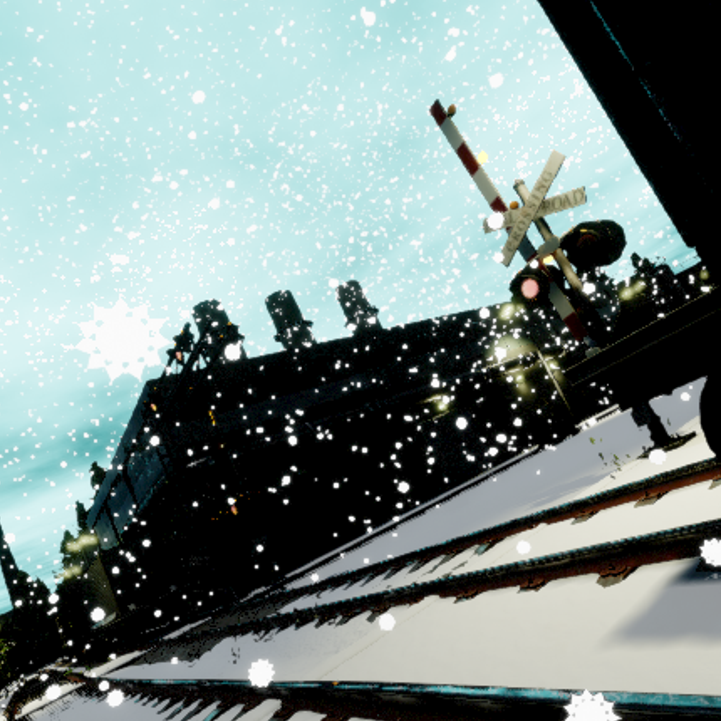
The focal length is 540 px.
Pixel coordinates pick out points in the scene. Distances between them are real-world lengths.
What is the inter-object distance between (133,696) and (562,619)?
9.00 metres

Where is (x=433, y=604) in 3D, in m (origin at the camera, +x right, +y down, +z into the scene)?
(0.76, 2.57, 5.32)

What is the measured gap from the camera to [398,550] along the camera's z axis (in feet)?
47.5

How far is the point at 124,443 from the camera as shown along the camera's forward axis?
30.8 meters

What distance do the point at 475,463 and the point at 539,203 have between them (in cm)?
2700

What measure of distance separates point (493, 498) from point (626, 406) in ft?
46.5

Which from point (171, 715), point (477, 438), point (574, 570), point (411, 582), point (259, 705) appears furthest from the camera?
point (477, 438)

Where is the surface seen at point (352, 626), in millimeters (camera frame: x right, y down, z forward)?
(-95, 3386, 6406)

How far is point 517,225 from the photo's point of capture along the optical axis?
9841mm

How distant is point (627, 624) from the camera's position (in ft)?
9.31

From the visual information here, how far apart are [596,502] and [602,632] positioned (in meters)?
3.64

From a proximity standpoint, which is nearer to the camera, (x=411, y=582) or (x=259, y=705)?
(x=259, y=705)

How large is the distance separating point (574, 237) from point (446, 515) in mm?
12125

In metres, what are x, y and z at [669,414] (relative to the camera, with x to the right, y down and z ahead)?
(9.86, 1.86, 17.17)

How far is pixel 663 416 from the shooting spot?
696 inches

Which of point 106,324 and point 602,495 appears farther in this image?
point 602,495

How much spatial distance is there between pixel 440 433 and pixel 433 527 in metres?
17.7

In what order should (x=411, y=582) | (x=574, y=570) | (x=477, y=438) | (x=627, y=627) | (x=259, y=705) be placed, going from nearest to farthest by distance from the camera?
1. (x=627, y=627)
2. (x=574, y=570)
3. (x=259, y=705)
4. (x=411, y=582)
5. (x=477, y=438)

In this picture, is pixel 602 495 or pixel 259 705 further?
pixel 602 495

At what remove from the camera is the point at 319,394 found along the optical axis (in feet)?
99.4

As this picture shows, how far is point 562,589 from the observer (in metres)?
3.92

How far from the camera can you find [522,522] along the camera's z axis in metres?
7.17

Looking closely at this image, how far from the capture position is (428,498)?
3076cm
